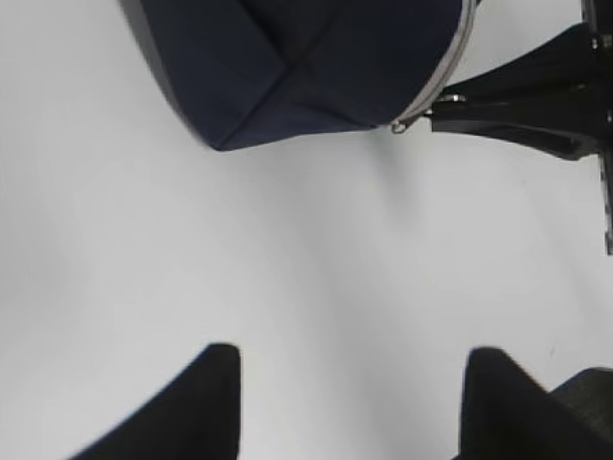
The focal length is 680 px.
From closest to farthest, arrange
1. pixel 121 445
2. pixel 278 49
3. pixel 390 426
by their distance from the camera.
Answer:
pixel 121 445 < pixel 278 49 < pixel 390 426

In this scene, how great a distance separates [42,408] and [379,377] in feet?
0.59

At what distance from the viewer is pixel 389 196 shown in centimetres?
42.2

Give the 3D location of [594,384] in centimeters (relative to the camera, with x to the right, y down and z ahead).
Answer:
(57.5, 30.9, 133.6)

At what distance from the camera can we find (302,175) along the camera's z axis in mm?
403

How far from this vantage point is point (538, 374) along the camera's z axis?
1.364 feet

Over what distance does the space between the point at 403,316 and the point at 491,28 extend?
211 millimetres

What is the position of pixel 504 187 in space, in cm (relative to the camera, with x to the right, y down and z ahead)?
(13.1, -2.8, 44.5)

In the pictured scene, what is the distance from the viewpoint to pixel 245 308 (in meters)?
0.38

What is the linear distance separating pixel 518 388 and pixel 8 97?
0.32 m

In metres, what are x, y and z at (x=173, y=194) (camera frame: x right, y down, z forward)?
(-0.072, -0.019, 0.374)

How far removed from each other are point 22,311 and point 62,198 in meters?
0.06

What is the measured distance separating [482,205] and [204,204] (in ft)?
0.59

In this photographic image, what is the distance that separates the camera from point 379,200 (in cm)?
41.9

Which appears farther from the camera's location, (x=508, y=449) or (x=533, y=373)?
(x=533, y=373)

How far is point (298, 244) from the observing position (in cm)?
39.4

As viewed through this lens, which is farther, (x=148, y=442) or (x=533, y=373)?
(x=533, y=373)

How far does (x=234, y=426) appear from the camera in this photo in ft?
0.37

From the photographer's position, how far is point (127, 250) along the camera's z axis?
359 millimetres

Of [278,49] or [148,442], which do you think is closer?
[148,442]

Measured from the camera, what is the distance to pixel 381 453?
1.273 ft

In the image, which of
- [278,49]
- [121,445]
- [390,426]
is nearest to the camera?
[121,445]

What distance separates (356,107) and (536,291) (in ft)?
0.62
